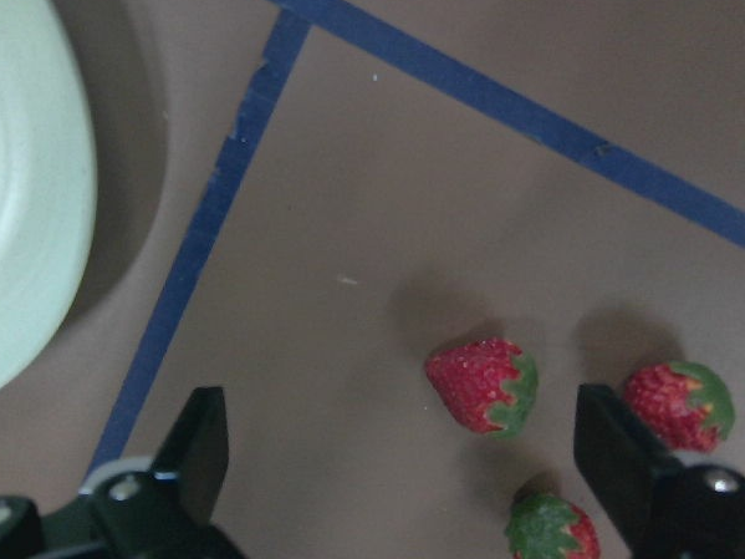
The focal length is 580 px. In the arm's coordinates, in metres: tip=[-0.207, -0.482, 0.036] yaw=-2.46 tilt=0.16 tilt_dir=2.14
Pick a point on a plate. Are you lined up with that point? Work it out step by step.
Plate: pixel (21, 151)
Spot straight below the gripper: (394, 323)
Offset right in the picture ≈ -0.111 m
Offset up in the picture ≈ 0.064 m
Picture right, in the arm's axes = (cos(yaw), sin(yaw)) = (cos(-2.46), sin(-2.46)) = (-0.777, -0.630)
Picture up, in the arm's axes = (-sin(yaw), cos(yaw)) = (0.630, -0.777)
Move = offset right * picture right + offset up * picture up = -0.111 * (-0.777, -0.630) + 0.064 * (0.630, -0.777) = (0.127, 0.020) m
New position = tip + move = (-0.207, -0.482) + (0.127, 0.020) = (-0.080, -0.462) m
Length of the move = sqrt(0.127^2 + 0.020^2) = 0.129 m
Lined up (within 0.02 m)? 0.129 >= 0.02, so no
